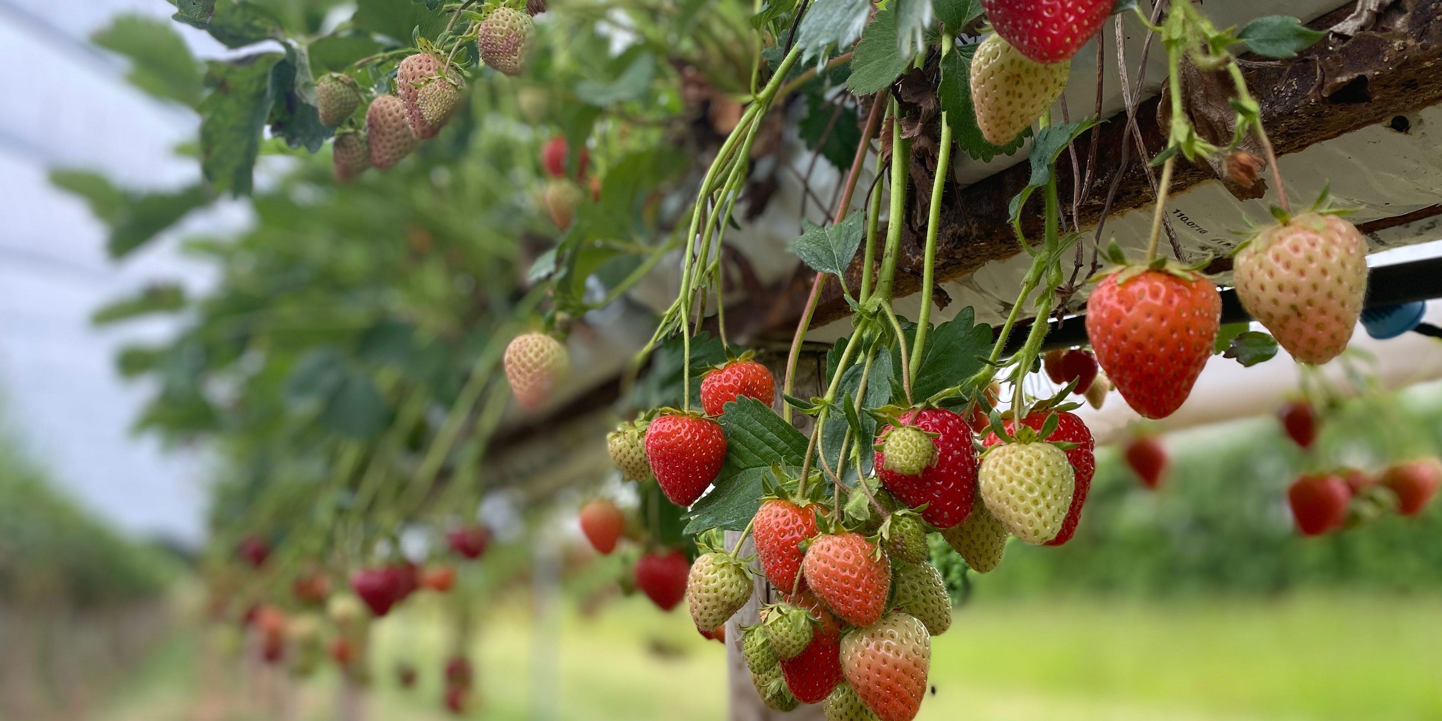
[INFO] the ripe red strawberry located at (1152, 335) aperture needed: 3.6 centimetres
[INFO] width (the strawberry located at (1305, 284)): 3.4 centimetres
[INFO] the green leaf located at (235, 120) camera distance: 60.9 centimetres
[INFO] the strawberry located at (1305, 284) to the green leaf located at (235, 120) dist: 52.8 centimetres
